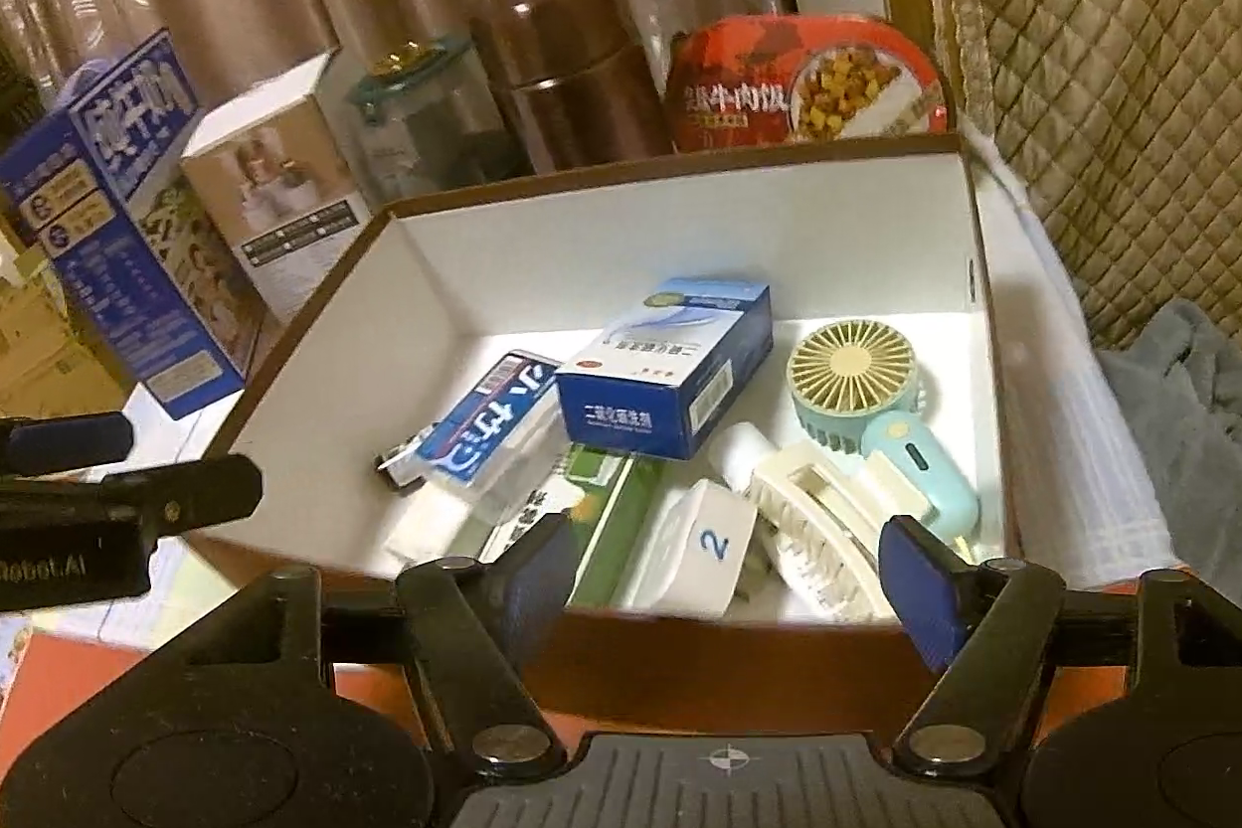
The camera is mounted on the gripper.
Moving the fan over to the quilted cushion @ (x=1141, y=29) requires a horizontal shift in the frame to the right.
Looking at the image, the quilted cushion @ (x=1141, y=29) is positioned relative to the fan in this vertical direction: up.
